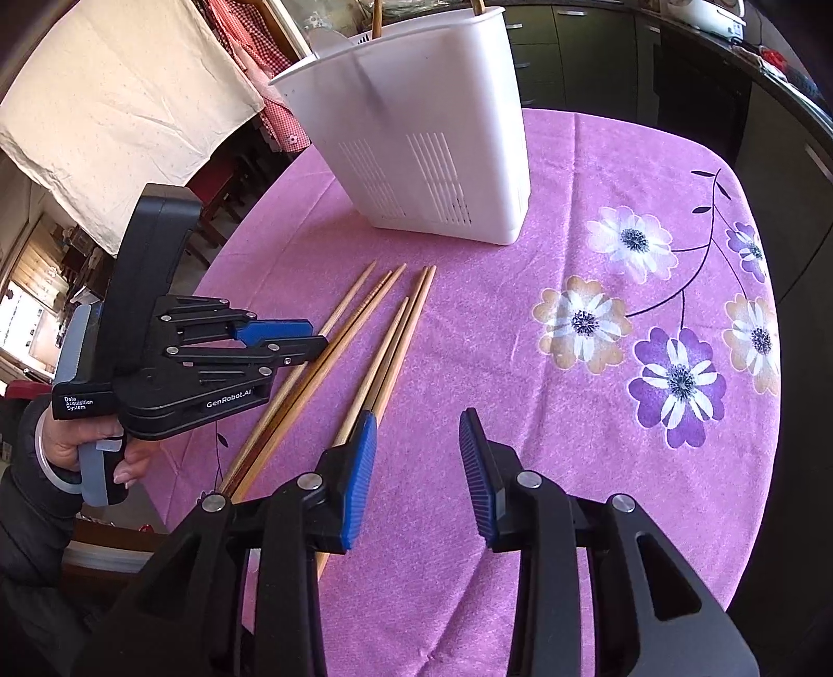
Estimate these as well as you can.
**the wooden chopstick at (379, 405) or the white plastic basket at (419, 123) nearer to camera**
the white plastic basket

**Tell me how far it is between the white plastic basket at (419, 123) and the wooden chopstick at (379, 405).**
16.4 cm

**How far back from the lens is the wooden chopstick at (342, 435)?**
19.2 cm

